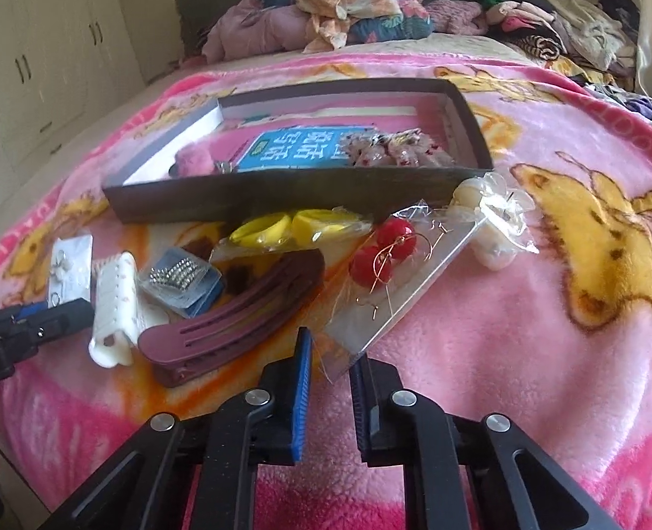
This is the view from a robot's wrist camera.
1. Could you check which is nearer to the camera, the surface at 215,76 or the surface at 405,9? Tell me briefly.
The surface at 215,76, it seems.
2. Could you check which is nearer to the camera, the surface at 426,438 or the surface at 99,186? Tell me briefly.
The surface at 426,438, it seems.
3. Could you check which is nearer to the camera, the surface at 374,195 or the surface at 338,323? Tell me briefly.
The surface at 338,323, it seems.
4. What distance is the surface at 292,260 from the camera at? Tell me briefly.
Approximately 165 millimeters.
